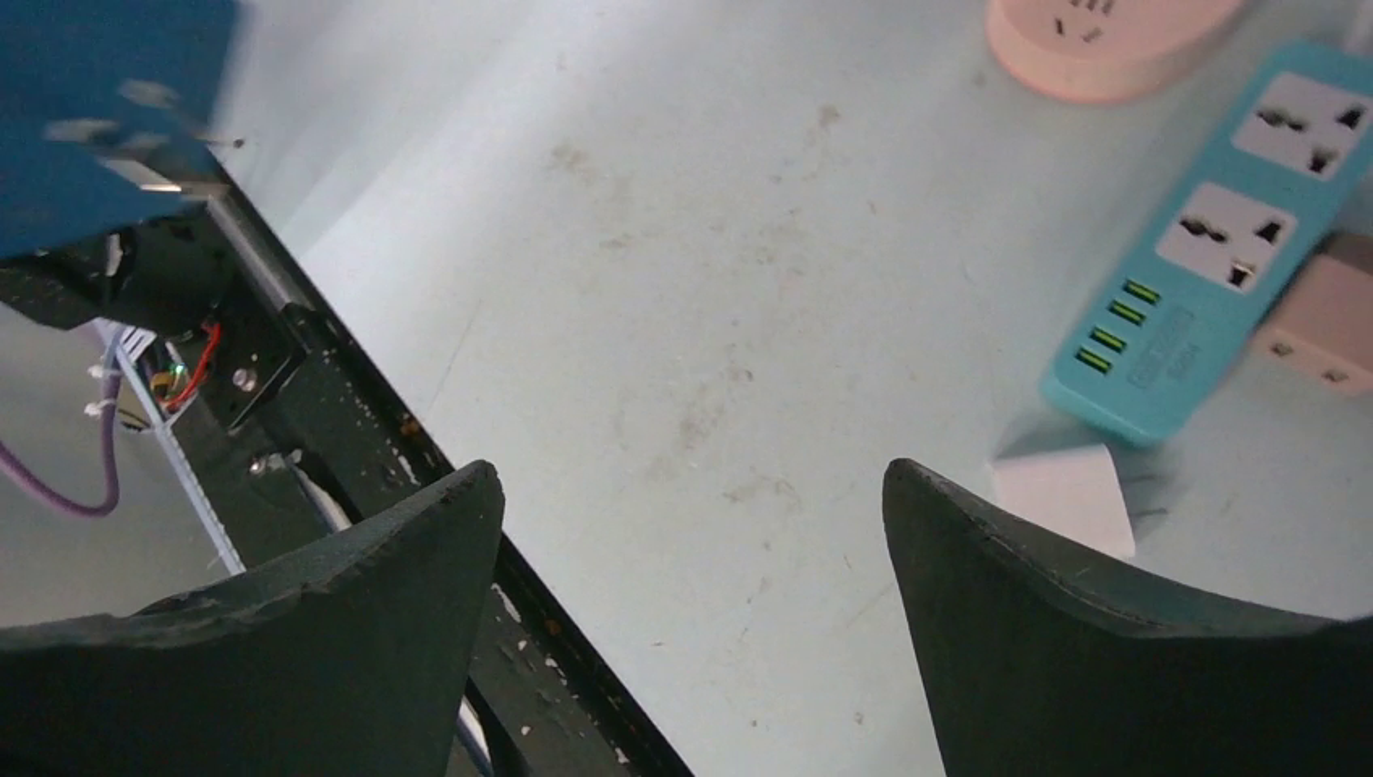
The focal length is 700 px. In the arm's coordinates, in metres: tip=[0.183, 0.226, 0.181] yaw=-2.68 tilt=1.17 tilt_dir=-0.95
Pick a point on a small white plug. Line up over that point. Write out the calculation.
Small white plug: at (1056, 486)
Where the gripper would land: (829, 523)
Error right in the picture ~ 0.089 m
Error up in the picture ~ 0.010 m
Picture right, in the arm's axes = (cos(yaw), sin(yaw)) = (cos(-2.68), sin(-2.68)) = (-0.895, -0.445)
Picture up, in the arm's axes = (-sin(yaw), cos(yaw)) = (0.445, -0.895)
Move = error right * picture right + error up * picture up = 0.089 * (-0.895, -0.445) + 0.010 * (0.445, -0.895) = (-0.075, -0.049) m
Target = tip + move = (0.183, 0.226) + (-0.075, -0.049) = (0.108, 0.177) m
Length of the move = sqrt((-0.075)**2 + (-0.049)**2) = 0.090 m
Lined up before the move (within 0.02 m)? 0.090 >= 0.02, so no
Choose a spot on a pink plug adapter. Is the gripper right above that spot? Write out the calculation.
Pink plug adapter: at (1088, 49)
Where the gripper would land: (829, 523)
Error right in the picture ~ 0.122 m
Error up in the picture ~ 0.187 m
Picture right, in the arm's axes = (cos(yaw), sin(yaw)) = (cos(-2.68), sin(-2.68)) = (-0.895, -0.445)
Picture up, in the arm's axes = (-sin(yaw), cos(yaw)) = (0.445, -0.895)
Move = error right * picture right + error up * picture up = 0.122 * (-0.895, -0.445) + 0.187 * (0.445, -0.895) = (-0.026, -0.222) m
Target = tip + move = (0.183, 0.226) + (-0.026, -0.222) = (0.157, 0.004) m
Length of the move = sqrt((-0.026)**2 + (-0.222)**2) = 0.224 m
Lined up (within 0.02 m)? 0.224 >= 0.02, so no
